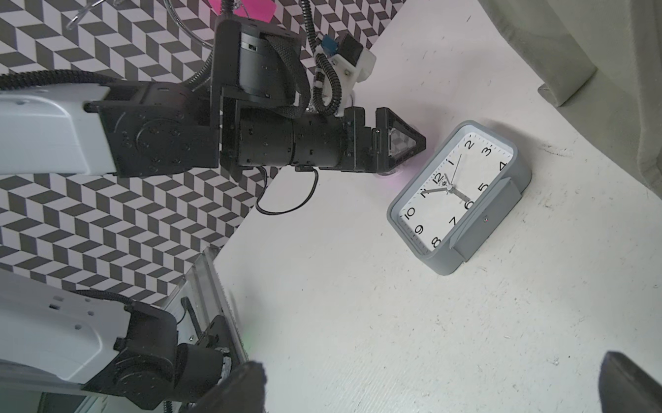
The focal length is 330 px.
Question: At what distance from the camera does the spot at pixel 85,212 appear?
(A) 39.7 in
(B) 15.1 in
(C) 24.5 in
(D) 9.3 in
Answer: C

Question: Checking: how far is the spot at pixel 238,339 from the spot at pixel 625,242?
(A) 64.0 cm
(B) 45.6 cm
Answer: B

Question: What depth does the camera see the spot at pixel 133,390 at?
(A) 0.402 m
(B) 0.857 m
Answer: A

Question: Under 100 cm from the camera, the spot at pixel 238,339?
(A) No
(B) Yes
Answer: B

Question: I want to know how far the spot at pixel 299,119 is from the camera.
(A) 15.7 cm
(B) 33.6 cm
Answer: B

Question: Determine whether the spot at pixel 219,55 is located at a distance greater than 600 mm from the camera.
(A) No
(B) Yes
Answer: A

